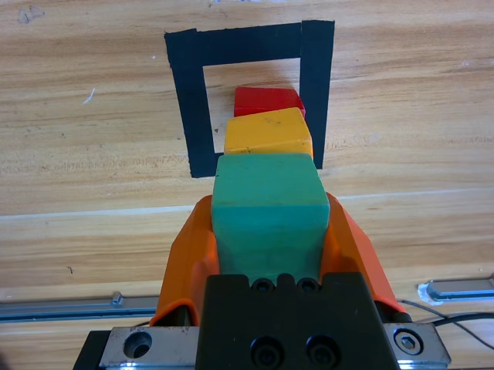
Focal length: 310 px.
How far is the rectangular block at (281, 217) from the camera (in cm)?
10.7
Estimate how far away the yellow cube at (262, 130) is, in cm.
14.9
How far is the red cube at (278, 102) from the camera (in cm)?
18.5
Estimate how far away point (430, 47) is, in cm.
18.8
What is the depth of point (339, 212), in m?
0.12
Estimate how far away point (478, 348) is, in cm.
38.6
